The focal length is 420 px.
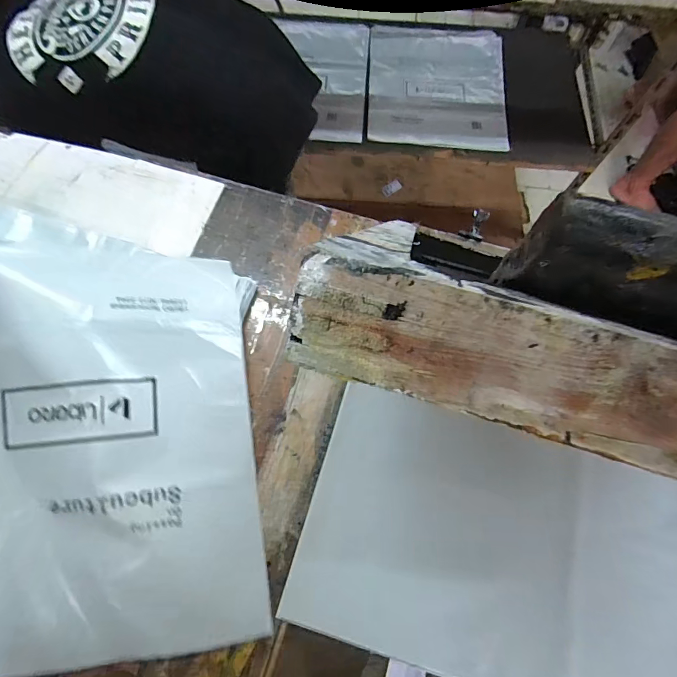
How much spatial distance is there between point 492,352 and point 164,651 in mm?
546

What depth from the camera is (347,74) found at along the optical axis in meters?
1.314

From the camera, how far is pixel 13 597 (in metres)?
0.472

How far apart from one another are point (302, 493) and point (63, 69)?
85.6 centimetres

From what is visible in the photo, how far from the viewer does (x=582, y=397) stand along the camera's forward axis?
0.122 meters

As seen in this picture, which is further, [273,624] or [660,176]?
[660,176]

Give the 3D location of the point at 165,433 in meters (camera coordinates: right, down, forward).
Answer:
(-0.218, 0.120, 0.524)

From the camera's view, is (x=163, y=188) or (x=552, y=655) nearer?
(x=552, y=655)

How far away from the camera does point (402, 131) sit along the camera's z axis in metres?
1.254

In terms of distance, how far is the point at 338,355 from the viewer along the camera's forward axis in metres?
0.133

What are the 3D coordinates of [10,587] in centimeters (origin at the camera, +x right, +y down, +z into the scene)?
(-37.3, 28.3, 47.4)

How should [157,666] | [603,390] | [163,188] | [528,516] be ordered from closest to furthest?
[603,390]
[157,666]
[528,516]
[163,188]

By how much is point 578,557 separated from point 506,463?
5.23 inches

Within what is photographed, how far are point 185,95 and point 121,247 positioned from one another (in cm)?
37.6

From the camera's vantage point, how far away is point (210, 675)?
463 mm

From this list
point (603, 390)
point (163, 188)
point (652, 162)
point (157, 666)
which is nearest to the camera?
point (603, 390)

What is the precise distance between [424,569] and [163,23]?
983mm

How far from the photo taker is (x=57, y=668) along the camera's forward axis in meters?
0.459

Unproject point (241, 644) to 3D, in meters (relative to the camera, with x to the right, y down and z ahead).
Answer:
(-0.111, 0.350, 0.478)

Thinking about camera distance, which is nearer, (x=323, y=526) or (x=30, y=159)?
(x=323, y=526)

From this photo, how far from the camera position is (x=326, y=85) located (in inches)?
51.10

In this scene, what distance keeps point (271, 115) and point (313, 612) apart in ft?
2.949

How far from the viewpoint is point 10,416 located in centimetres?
49.8
